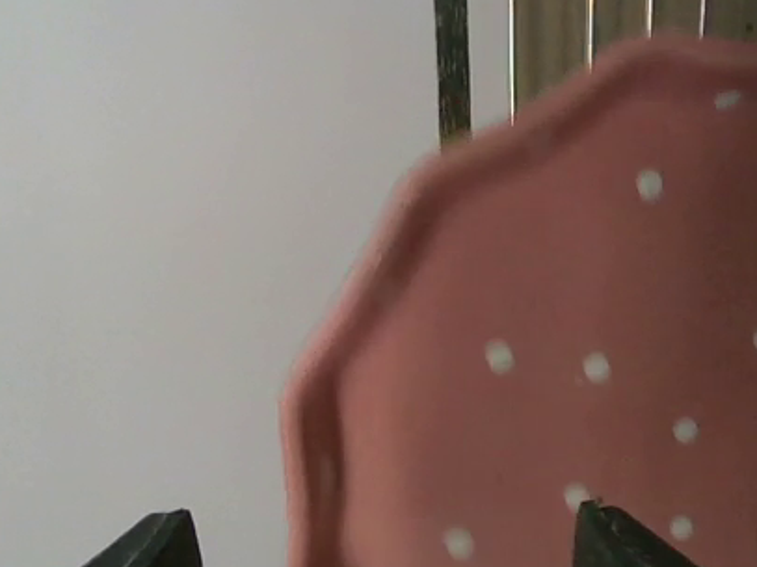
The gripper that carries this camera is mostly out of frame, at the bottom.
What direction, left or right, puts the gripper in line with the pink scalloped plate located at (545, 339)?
Right
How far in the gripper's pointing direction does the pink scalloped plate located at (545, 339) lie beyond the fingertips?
0.091 m
